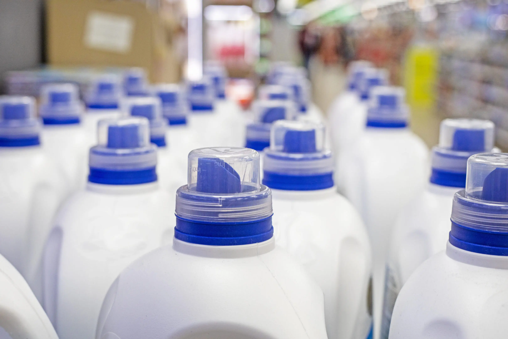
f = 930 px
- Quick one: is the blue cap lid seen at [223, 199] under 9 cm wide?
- Yes.
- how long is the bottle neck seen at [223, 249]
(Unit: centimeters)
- 7.2 cm.
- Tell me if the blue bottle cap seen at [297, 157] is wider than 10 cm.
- No.
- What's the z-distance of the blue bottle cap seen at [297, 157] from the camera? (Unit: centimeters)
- 81.0 cm.
